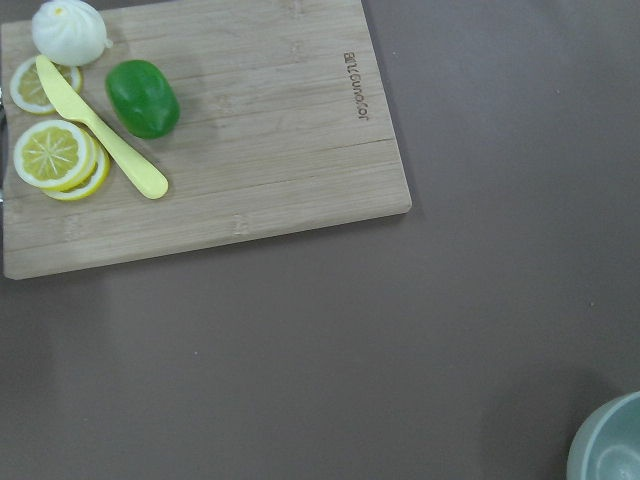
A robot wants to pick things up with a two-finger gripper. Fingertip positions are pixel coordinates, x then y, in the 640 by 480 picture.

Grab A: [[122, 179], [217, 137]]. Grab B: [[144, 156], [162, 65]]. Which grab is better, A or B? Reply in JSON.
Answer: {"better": "B", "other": "misses"}

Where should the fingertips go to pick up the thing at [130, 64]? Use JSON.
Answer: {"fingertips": [[107, 125], [188, 94]]}

